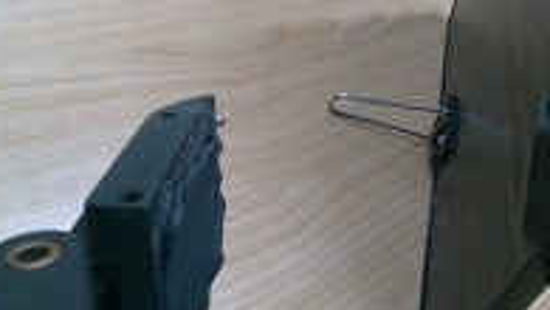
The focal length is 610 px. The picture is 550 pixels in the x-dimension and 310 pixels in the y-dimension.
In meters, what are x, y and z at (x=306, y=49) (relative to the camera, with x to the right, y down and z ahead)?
(0.019, -0.063, 0.365)

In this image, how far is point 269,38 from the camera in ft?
1.166

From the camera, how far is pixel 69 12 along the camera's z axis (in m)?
0.300

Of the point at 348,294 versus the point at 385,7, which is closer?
the point at 348,294

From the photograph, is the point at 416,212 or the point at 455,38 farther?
the point at 455,38

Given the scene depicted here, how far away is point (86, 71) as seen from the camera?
28.6 cm

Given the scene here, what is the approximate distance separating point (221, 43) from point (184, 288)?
26.2cm

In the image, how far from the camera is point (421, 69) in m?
0.409

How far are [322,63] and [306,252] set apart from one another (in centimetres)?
12.8

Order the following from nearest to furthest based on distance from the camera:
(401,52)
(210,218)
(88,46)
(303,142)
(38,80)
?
(210,218) → (38,80) → (88,46) → (303,142) → (401,52)

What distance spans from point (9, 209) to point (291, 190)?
127 millimetres

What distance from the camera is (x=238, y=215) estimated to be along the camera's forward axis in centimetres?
28.2

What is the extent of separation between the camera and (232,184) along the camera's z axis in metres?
0.289

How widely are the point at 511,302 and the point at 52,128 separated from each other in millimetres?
196

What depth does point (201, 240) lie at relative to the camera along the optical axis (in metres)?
0.093

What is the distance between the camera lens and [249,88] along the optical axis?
0.327m

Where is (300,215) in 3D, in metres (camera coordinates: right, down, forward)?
(0.013, 0.029, 0.298)
